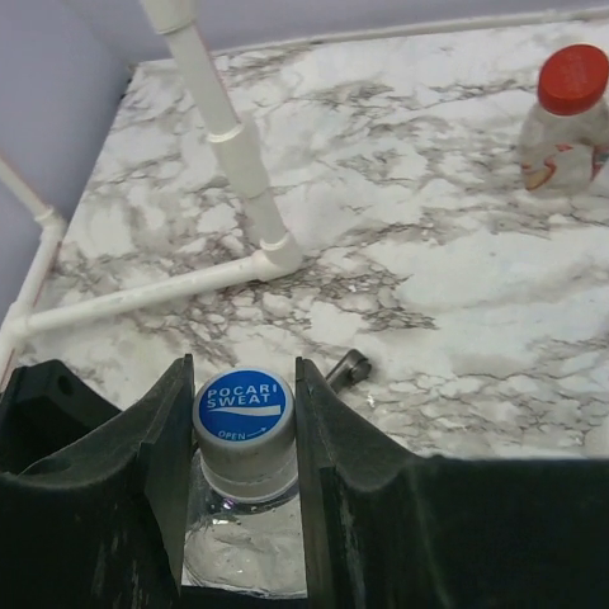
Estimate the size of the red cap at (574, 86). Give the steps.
Physical size ≈ 4.2 cm
Endpoints: (574, 45), (574, 113)
Size in the image = 113 - 45 = 68 px
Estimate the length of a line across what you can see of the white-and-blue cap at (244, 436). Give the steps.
Physical size ≈ 3.9 cm
Endpoints: (241, 368), (247, 500)
Size in the image = √((247 - 241)² + (500 - 368)²) = 132 px
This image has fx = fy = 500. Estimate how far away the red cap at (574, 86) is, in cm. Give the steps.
Depth = focal length × physical size / size in the image = 500 × 4.2 / 68 = 30.9 cm
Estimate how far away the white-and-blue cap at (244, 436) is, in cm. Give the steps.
Depth = focal length × physical size / size in the image = 500 × 3.9 / 132 = 14.8 cm
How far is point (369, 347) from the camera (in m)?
0.468
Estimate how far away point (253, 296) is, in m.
0.546
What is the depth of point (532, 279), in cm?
42.0
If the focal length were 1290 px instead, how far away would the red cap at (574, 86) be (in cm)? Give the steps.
Depth = focal length × physical size / size in the image = 1290 × 4.2 / 68 = 79.7 cm
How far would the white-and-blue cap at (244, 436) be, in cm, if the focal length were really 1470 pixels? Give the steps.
Depth = focal length × physical size / size in the image = 1470 × 3.9 / 132 = 43.4 cm
